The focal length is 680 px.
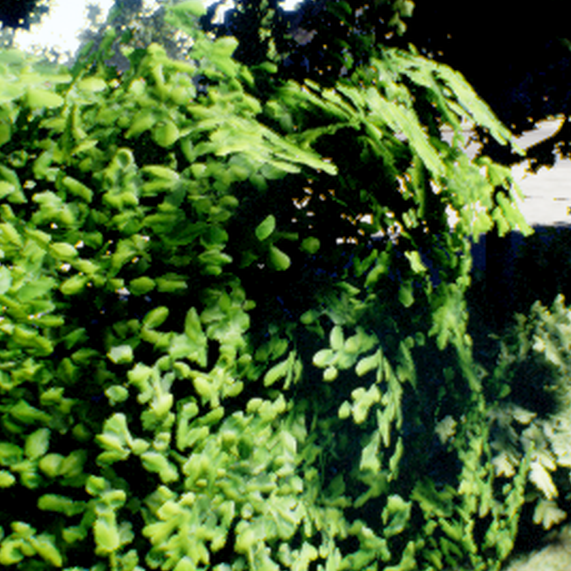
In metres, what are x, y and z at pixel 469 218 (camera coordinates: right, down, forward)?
(0.67, -0.25, 2.46)

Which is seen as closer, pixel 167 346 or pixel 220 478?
pixel 167 346

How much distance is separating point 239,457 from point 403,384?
1591 millimetres

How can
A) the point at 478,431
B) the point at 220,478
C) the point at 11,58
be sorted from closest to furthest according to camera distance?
1. the point at 11,58
2. the point at 220,478
3. the point at 478,431

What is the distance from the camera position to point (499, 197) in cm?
229

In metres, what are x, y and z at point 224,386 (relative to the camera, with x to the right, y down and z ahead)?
(-0.16, 0.26, 1.84)

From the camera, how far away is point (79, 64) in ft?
4.84

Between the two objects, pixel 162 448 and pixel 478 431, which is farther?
pixel 478 431

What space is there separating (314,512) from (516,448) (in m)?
1.72

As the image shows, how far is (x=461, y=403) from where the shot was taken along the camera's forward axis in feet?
8.96

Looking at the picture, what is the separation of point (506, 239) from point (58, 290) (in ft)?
8.56

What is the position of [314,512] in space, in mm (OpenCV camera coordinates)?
(89, 701, 2184)

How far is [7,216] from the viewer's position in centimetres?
154

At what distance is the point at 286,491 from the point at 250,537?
179 mm

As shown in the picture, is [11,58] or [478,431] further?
[478,431]

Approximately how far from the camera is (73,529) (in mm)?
1624

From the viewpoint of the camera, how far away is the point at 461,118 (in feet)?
104

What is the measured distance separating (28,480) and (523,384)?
2.69m

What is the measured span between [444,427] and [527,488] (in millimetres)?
460

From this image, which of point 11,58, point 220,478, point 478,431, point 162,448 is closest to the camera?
point 11,58

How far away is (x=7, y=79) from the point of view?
1276mm

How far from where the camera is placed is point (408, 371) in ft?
8.19

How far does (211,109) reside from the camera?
1.81 meters
